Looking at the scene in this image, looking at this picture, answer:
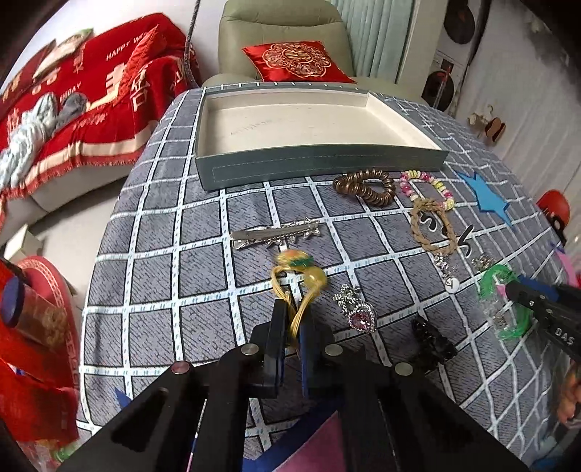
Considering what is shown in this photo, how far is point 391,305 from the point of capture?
5.28 inches

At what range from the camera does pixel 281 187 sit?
18.9cm

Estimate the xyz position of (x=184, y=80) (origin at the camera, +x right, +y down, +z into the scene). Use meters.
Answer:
(-0.404, -0.627, 0.587)

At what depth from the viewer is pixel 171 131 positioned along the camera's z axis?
24.3 cm

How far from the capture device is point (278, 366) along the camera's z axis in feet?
0.240

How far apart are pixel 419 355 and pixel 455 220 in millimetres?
157

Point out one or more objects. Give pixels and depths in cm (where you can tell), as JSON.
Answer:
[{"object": "tray", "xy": [309, 165], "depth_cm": 19.0}, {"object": "checked cloth", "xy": [163, 254], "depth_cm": 14.5}, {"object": "yellow cord bracelet", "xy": [301, 287]}]

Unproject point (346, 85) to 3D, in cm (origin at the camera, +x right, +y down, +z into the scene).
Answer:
(22.4, -67.7, 73.4)

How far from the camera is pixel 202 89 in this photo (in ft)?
1.202

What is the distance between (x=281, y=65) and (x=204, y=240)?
93.3 centimetres

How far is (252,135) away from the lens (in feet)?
0.773

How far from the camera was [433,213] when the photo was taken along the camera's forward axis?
0.632 feet

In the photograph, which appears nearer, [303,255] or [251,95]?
[303,255]

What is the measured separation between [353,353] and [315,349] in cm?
1.5

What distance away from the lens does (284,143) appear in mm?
229

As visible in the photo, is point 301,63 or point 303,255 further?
point 301,63

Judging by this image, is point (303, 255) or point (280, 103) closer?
point (303, 255)

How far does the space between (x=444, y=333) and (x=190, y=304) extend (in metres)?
0.172
